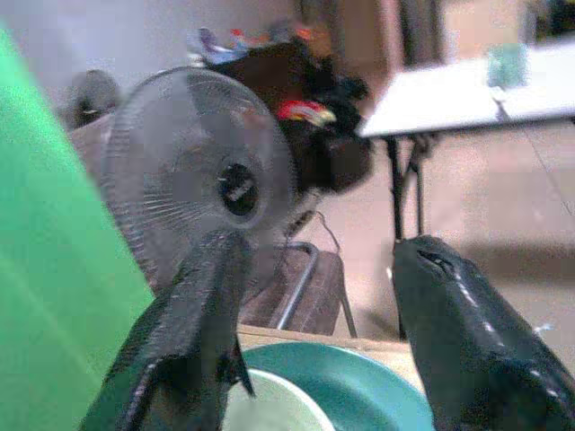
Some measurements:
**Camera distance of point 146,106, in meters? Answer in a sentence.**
In camera coordinates, point 146,106 has a depth of 0.546 meters.

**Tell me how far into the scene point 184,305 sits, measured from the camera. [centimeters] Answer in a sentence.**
Seen from the camera, point 184,305 lies at a depth of 6.6 centimeters.

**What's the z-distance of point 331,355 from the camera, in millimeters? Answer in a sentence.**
Along the camera's viewing axis, point 331,355 is 274 millimeters out.

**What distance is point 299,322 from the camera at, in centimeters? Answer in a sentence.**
From where the picture was taken, point 299,322 is about 76.7 centimeters away.

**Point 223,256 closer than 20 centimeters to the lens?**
yes

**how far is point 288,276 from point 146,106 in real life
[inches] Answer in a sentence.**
Going straight from point 146,106 to point 288,276 covers 19.5 inches.

